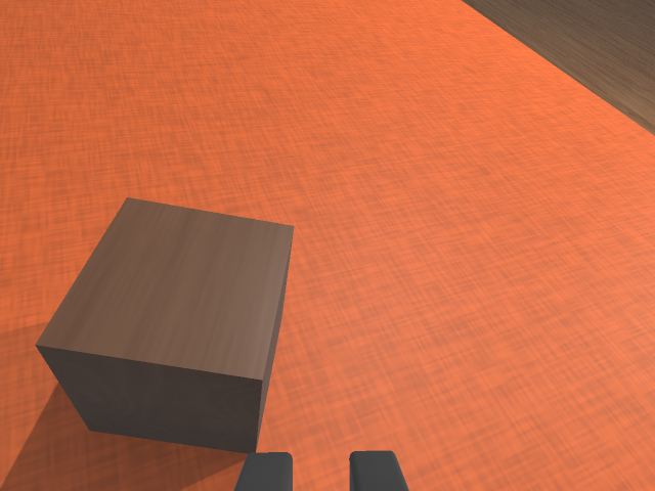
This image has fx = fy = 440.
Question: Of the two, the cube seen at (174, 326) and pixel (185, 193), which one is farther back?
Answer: pixel (185, 193)

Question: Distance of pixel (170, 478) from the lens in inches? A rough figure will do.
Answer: 6 inches

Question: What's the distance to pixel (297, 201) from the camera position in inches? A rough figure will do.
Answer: 11 inches

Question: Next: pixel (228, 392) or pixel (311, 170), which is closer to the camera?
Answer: pixel (228, 392)

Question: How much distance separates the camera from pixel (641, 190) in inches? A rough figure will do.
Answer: 13 inches

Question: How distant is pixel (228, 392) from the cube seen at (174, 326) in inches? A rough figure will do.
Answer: 1 inch

